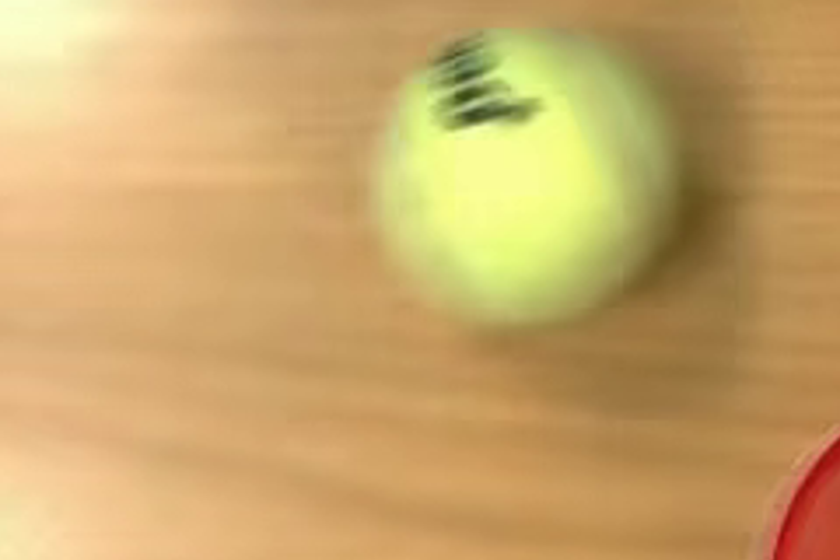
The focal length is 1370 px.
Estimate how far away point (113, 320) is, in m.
0.331
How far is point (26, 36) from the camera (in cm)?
34.9
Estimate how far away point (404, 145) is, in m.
0.281
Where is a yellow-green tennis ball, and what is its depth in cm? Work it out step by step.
Position in the image: (519, 173)
Endpoints: (372, 178), (684, 178)
Apparent span = 684 - 372 = 312 px
True span: about 6.7 cm
Depth = focal length * true span / apparent span = 1370 * 6.7 / 312 = 29.4 cm
